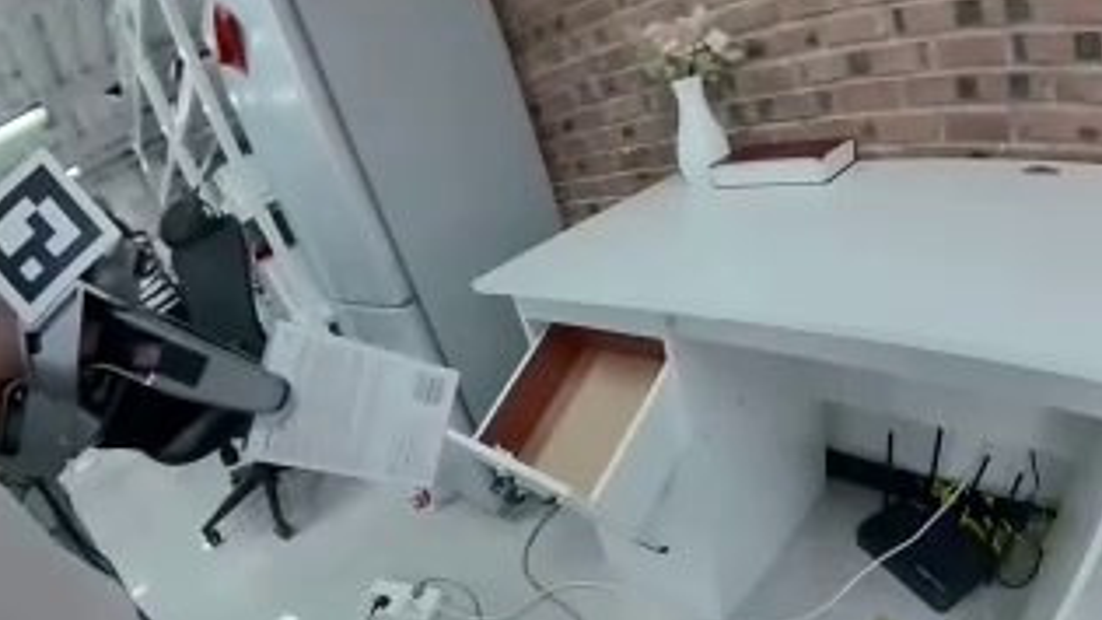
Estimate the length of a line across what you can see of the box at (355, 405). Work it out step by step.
Real size ≈ 8.9 cm
Endpoints: (340, 477), (368, 344)
Apparent size = √((368 - 340)² + (477 - 344)²) = 136 px
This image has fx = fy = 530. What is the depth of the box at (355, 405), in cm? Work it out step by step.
Depth = focal length × real size / apparent size = 530 × 8.9 / 136 = 34.7 cm
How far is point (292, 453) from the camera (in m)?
0.317
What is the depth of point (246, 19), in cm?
99.1
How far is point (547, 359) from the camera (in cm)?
100.1
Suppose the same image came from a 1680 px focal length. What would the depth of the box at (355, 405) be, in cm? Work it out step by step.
Depth = focal length × real size / apparent size = 1680 × 8.9 / 136 = 109.9 cm
